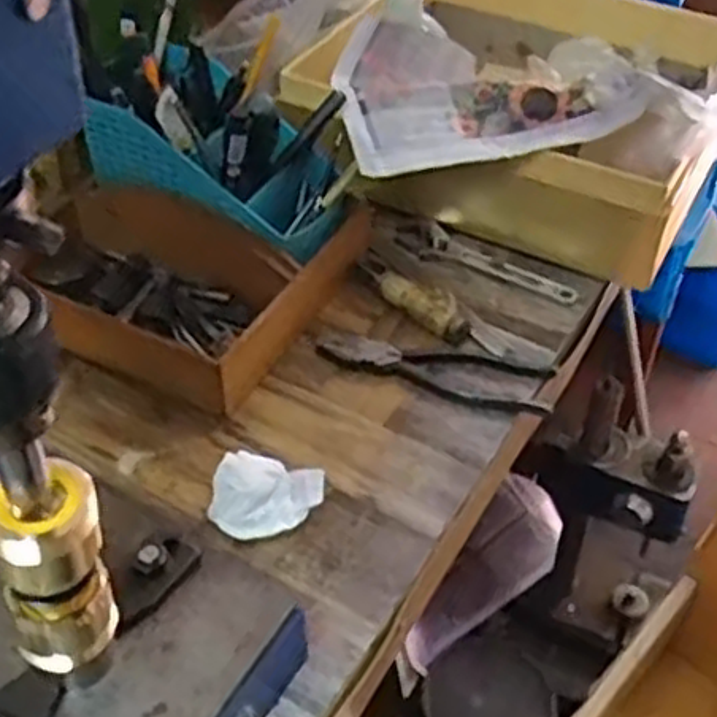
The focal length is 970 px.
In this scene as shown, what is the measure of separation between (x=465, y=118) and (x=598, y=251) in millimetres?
151

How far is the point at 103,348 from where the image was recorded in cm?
61.9

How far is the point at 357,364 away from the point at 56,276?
0.727 ft

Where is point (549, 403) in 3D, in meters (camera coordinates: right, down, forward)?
(0.124, 0.029, 0.634)

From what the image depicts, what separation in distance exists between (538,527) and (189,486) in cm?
80.6

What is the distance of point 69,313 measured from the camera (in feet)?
2.015

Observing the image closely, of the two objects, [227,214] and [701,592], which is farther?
[701,592]

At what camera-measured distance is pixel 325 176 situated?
700 mm

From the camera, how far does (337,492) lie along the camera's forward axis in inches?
22.83

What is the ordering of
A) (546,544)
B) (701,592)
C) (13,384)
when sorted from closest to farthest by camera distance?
(13,384)
(701,592)
(546,544)

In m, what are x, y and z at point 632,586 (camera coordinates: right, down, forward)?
(0.340, 0.282, 1.228)

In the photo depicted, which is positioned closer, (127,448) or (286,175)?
(127,448)

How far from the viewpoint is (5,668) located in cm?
44.5

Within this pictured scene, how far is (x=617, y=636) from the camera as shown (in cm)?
123.2

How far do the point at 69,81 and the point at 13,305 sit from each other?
8.9 centimetres

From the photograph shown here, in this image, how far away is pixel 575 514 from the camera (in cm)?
130.6

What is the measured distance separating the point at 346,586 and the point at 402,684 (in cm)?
64.8

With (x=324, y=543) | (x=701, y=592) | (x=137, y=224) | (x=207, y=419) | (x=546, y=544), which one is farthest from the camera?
(x=546, y=544)

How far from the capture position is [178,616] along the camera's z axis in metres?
0.467

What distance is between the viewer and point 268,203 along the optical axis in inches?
28.08

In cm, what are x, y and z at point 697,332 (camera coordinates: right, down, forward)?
(58.3, -4.5, 166.8)

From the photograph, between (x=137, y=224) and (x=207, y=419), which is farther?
(x=137, y=224)

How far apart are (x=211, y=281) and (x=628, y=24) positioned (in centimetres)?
46.3
